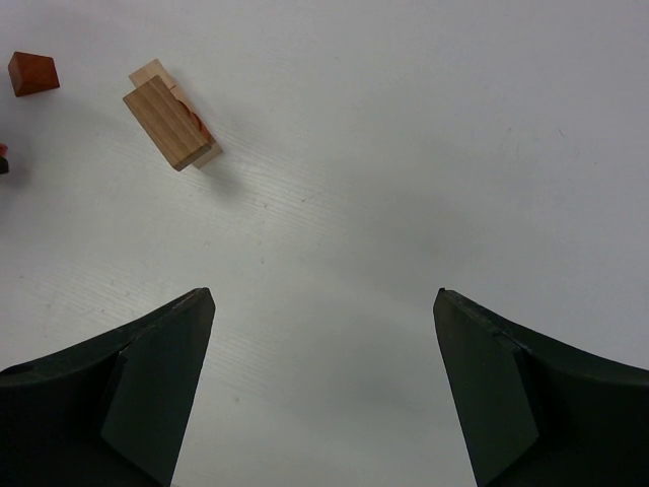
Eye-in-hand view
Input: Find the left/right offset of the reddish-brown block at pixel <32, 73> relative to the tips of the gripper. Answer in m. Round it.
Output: 0.26 m to the left
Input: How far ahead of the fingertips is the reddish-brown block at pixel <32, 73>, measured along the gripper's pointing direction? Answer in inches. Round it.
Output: 10 in
